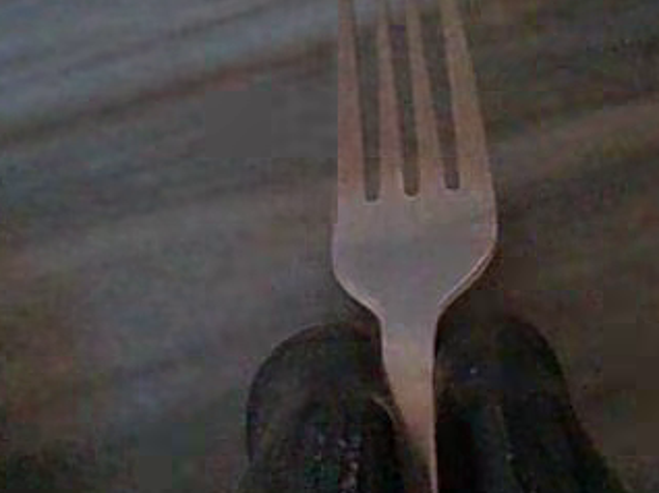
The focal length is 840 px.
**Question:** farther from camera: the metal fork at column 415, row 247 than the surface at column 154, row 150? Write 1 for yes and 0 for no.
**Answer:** 0

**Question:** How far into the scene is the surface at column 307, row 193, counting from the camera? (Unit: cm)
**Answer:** 13.0 cm

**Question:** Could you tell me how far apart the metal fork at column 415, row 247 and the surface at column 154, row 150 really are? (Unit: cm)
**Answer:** 5.4 cm

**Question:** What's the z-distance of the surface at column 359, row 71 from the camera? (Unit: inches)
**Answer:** 5.8 in

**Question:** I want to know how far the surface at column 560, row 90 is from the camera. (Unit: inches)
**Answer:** 5.2 in

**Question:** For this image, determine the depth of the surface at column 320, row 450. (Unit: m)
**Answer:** 0.072 m

